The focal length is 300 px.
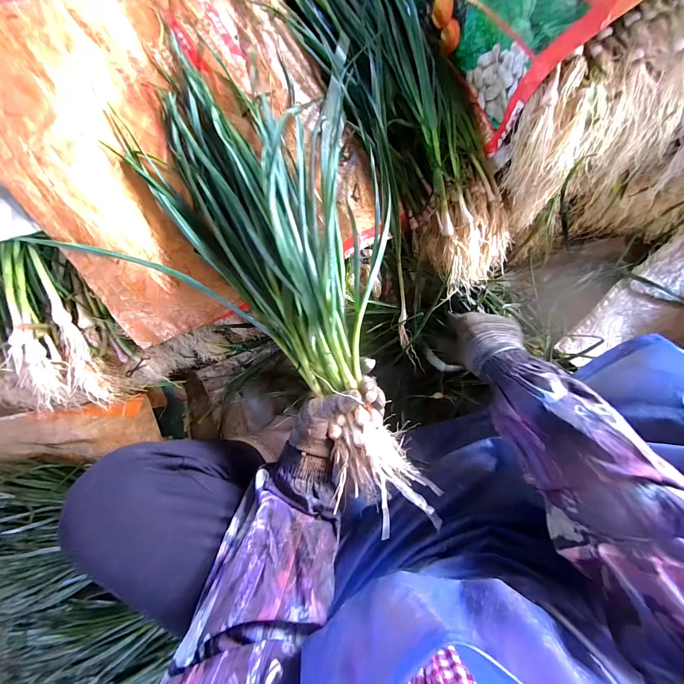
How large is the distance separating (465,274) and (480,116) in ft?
0.79

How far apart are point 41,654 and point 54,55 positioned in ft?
3.69

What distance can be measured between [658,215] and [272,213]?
73.8 centimetres

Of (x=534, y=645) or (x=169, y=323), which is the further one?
(x=169, y=323)

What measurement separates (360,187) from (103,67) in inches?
15.59

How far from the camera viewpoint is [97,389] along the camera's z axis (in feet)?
1.47

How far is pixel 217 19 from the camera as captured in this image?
471mm

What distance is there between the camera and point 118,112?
423 mm

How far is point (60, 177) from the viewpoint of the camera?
1.245 feet

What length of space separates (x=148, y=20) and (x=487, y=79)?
1.702ft

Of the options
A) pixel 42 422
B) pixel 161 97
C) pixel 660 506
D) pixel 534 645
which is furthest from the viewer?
pixel 42 422

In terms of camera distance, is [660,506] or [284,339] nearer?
[660,506]

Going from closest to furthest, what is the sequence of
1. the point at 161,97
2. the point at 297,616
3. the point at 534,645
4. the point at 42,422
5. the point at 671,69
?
the point at 534,645, the point at 297,616, the point at 671,69, the point at 161,97, the point at 42,422

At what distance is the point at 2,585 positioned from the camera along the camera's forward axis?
0.65 meters

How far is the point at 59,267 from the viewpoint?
40.5 centimetres

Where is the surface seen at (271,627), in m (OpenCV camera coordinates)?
(-0.064, 0.257, 0.272)

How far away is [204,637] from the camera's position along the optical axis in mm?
256

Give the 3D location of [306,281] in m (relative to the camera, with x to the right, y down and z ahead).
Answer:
(-0.041, -0.070, 0.351)

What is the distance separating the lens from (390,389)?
0.67 metres

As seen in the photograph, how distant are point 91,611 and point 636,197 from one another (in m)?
1.33

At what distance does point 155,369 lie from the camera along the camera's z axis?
1.804 ft

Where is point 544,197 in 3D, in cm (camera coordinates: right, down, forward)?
(29.0, -20.7, 43.1)
